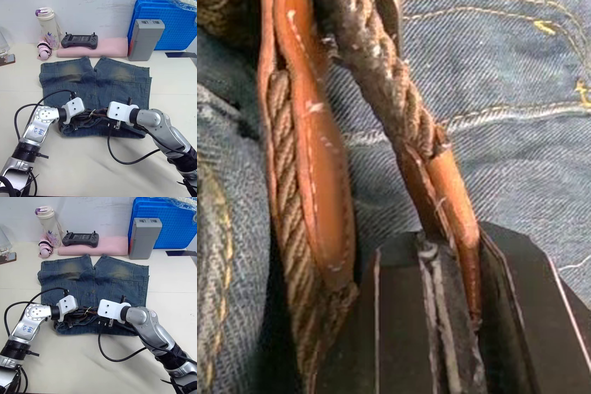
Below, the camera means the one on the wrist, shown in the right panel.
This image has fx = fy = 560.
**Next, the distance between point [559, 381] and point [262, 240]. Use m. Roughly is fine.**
0.05

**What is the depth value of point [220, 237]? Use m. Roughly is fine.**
0.08

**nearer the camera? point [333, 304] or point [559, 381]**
point [559, 381]

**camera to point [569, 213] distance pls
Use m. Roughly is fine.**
0.14

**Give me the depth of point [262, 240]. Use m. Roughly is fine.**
0.09

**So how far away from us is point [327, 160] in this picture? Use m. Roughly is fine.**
0.09

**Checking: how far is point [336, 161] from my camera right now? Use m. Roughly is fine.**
0.09

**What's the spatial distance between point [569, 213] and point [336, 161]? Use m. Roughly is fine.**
0.07

